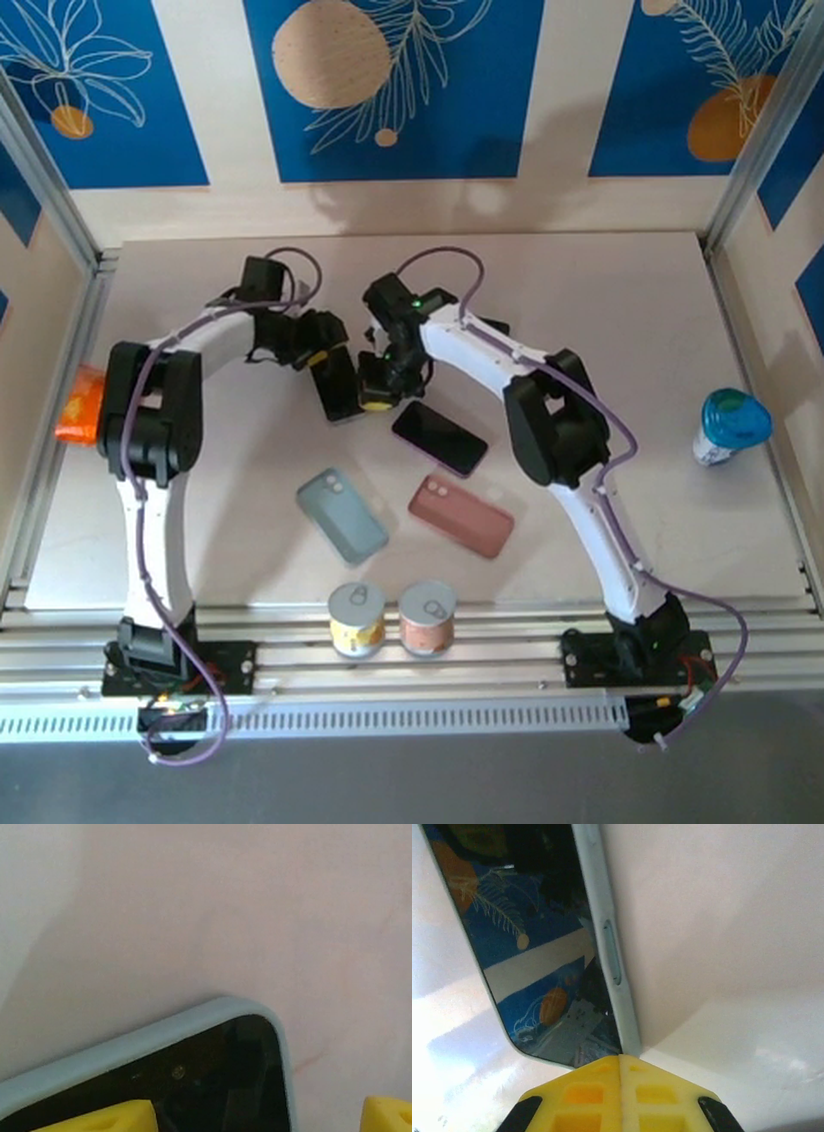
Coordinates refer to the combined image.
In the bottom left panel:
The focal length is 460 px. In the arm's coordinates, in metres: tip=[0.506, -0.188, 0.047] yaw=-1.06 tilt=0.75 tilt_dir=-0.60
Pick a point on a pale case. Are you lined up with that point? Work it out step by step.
Pale case: at (110, 1054)
Spot straight below the gripper: (215, 1095)
Gap right in the picture ≈ -0.023 m
Gap up in the picture ≈ 0.015 m
Picture right, in the arm's axes = (cos(yaw), sin(yaw)) = (cos(-1.06), sin(-1.06)) = (0.489, -0.872)
Picture up, in the arm's axes = (-sin(yaw), cos(yaw)) = (0.872, 0.489)
Move = gap right × picture right + gap up × picture up = -0.023 × (0.489, -0.872) + 0.015 × (0.872, 0.489) = (0.002, 0.027) m
Target = tip + move = (0.506, -0.188) + (0.002, 0.027) = (0.508, -0.161) m
Distance to move = √(0.002² + 0.027²) = 0.027 m
Lined up (within 0.02 m)? 0.027 ≥ 0.02, so no
